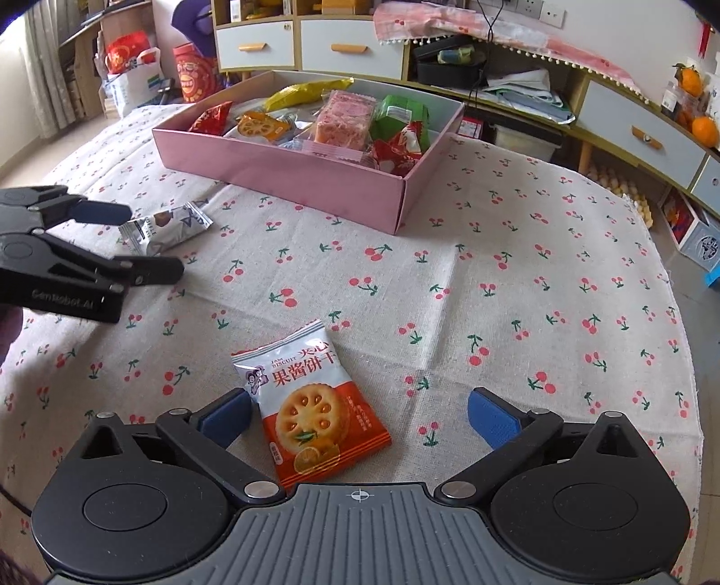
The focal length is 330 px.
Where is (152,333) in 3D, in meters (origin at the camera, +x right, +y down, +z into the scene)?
(-0.120, 0.013, 0.166)

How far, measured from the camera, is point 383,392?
15.4cm

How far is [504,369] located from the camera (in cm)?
16.2

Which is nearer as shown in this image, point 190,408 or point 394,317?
point 190,408

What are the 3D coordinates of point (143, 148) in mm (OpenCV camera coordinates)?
(-265, -197, 313)

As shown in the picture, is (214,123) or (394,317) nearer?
(394,317)

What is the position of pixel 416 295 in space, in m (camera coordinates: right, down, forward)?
(0.031, -0.009, 0.190)

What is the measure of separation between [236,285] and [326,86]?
9.26 inches

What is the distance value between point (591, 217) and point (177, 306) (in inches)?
13.34

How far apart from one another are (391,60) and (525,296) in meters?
0.98

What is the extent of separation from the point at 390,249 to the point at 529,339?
0.10 meters

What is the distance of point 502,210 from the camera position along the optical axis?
0.25 metres

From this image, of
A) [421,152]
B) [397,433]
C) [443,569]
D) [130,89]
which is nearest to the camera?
[443,569]

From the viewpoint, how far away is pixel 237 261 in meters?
0.20

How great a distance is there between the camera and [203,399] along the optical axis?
0.478 feet

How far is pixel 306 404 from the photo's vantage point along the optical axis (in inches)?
5.49

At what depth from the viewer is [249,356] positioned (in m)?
0.16

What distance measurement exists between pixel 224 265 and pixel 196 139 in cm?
12.4

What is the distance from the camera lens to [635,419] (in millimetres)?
136

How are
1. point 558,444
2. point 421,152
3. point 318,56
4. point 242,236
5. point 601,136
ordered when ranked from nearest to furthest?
point 558,444 < point 242,236 < point 421,152 < point 601,136 < point 318,56

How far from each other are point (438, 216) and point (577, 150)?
41.82 inches

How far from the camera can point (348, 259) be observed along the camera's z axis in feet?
0.67

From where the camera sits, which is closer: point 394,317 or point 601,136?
point 394,317
